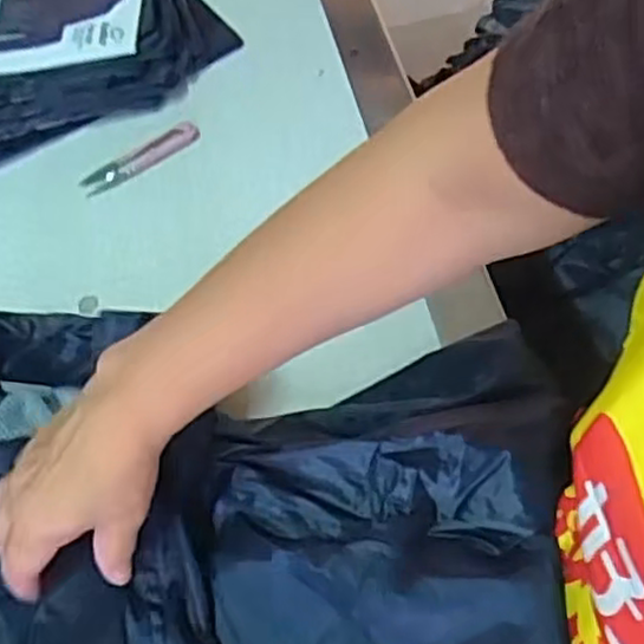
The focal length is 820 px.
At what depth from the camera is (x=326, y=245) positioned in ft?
1.250

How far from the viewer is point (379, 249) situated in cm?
37.2

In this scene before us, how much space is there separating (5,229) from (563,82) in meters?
0.527

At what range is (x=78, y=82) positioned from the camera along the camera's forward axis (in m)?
0.748

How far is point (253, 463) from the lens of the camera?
0.499 m

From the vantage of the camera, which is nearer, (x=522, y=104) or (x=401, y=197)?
(x=522, y=104)

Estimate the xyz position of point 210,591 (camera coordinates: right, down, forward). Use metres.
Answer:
(-0.061, 0.153, 0.480)

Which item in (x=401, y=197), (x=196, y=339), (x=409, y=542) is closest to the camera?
(x=401, y=197)

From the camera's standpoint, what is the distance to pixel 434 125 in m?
0.351

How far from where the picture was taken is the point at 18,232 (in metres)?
0.684

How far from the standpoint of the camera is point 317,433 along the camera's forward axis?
52.2 cm

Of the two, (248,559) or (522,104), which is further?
(248,559)

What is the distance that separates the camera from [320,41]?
0.769 meters

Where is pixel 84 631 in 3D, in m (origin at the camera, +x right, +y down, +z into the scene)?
(-0.126, 0.168, 0.468)

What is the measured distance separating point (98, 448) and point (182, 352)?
0.064m

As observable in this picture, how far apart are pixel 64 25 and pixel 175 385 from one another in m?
0.511

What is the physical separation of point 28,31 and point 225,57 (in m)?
0.180

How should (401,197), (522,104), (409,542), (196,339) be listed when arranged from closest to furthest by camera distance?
(522,104)
(401,197)
(196,339)
(409,542)

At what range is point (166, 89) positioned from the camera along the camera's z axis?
0.738m

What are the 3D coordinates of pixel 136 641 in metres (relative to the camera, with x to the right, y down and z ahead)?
(-0.100, 0.177, 0.473)

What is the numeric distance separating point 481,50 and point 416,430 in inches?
29.95

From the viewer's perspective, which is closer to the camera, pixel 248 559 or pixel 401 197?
pixel 401 197

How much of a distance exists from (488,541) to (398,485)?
6.1cm
